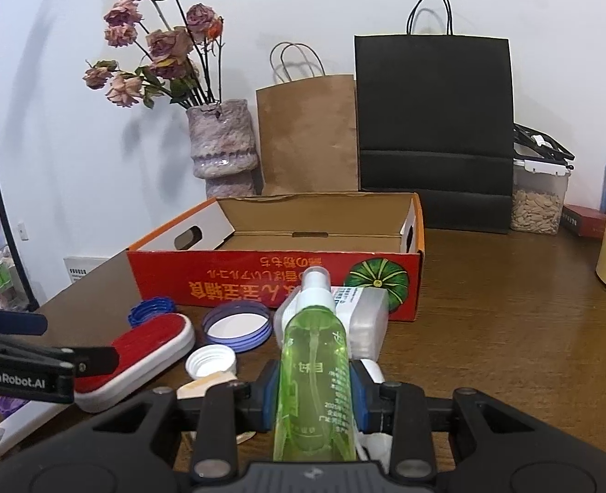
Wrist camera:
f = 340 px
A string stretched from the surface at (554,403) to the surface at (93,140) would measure 1.173 metres.
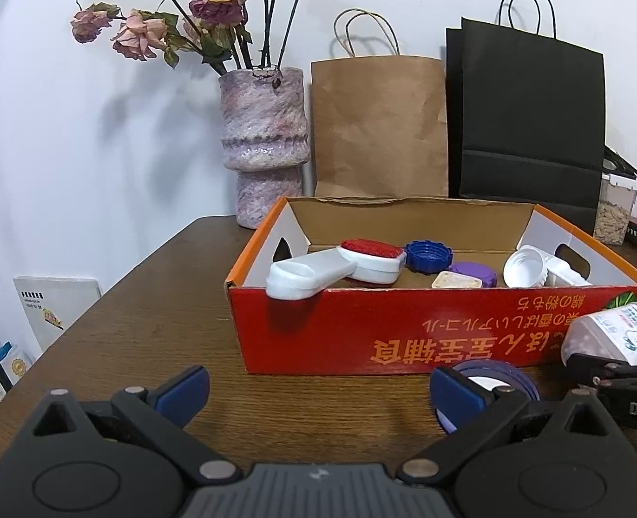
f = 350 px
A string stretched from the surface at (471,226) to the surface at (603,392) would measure 0.300 metres.
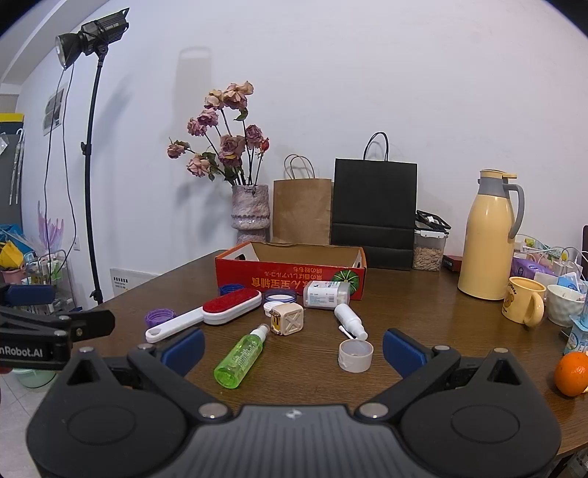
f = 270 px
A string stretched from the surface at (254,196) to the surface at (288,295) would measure 0.423 metres.
